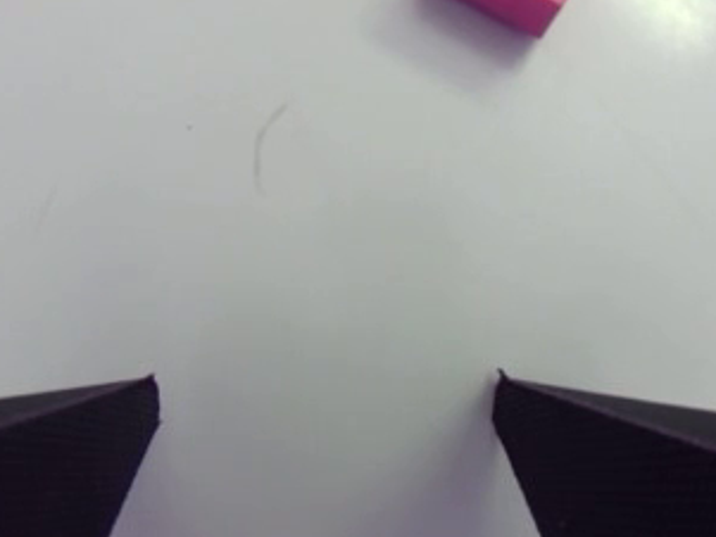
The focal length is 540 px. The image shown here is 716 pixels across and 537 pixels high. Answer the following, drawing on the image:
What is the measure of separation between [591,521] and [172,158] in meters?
0.114

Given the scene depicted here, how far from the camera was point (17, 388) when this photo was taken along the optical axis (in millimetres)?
127

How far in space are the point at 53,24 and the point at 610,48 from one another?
145 mm

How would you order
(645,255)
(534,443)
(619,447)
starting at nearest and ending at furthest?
1. (619,447)
2. (534,443)
3. (645,255)

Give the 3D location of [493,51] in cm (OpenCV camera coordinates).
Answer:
(3.1, -4.9, 11.2)

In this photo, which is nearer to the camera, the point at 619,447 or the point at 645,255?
the point at 619,447

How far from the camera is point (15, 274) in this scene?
0.125m

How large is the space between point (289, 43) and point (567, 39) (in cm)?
6.5

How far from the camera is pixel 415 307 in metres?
0.117

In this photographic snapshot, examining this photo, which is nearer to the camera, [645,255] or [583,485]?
[583,485]

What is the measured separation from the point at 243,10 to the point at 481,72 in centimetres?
5.8

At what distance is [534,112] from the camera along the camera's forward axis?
0.112 m

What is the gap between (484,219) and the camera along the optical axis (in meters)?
0.115

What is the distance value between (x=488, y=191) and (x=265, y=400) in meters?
0.069

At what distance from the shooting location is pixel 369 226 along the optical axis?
11.7 centimetres

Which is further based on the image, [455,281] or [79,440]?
[455,281]

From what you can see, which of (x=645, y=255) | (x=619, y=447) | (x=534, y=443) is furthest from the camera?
(x=645, y=255)

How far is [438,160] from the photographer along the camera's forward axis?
4.52 inches

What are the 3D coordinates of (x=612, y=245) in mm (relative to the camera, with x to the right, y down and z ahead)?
(58, -5, 112)

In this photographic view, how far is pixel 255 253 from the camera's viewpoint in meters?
0.119

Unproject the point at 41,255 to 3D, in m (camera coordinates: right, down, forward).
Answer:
(-0.083, -0.003, 0.124)

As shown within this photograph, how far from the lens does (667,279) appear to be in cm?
11.1

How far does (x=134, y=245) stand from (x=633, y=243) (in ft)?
0.384
